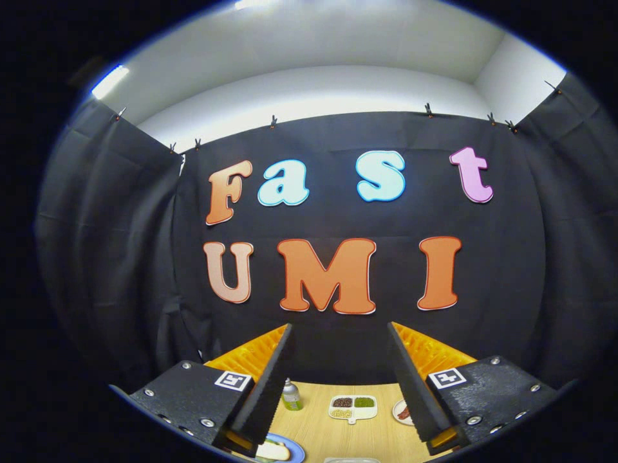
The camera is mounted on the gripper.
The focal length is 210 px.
Which of these is closer to the viewer: the surface at (424,214) or the surface at (168,282)?
The surface at (424,214).

checking depth order, the surface at (225,323) or the surface at (456,127) nearer the camera?
The surface at (456,127).

The surface at (280,303) is less than 58 cm from camera, true? Write 1 for yes and 0 for no.
0

distance camera the surface at (241,203)
No need to be exact.
89 cm.

Roughly how far is the surface at (424,214) from the surface at (225,323) in the actual scene? No need to be exact.
101 cm.

Determine whether the surface at (308,260) is positioned at a distance of less than 110 cm from the camera. Write 1 for yes and 0 for no.
1

